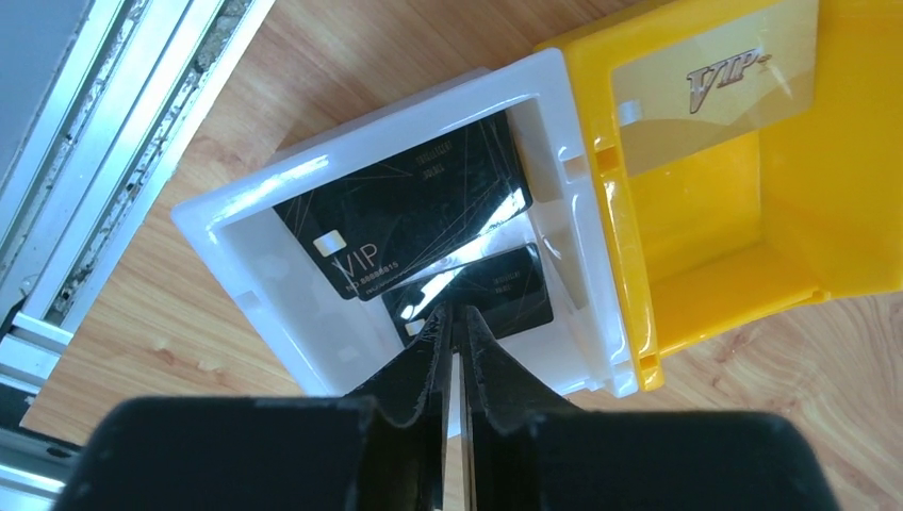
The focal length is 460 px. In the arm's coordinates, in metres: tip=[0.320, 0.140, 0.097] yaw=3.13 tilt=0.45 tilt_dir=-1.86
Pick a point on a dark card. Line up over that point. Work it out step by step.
Dark card: pixel (383, 220)
Spot straight below the gripper: (440, 251)
Offset right in the picture ≈ -0.022 m
Offset up in the picture ≈ 0.015 m
Picture right, in the arm's axes = (cos(yaw), sin(yaw)) = (cos(3.13), sin(3.13)) = (-1.000, 0.012)
Picture up, in the arm's axes = (-sin(yaw), cos(yaw)) = (-0.012, -1.000)
Move = offset right × picture right + offset up × picture up = -0.022 × (-1.000, 0.012) + 0.015 × (-0.012, -1.000) = (0.022, -0.015) m
New position = tip + move = (0.320, 0.140) + (0.022, -0.015) = (0.342, 0.125) m
Length of the move = √(0.022² + (-0.015)²) = 0.027 m
Already lined up (within 0.02 m)? 0.027 ≥ 0.02, so no
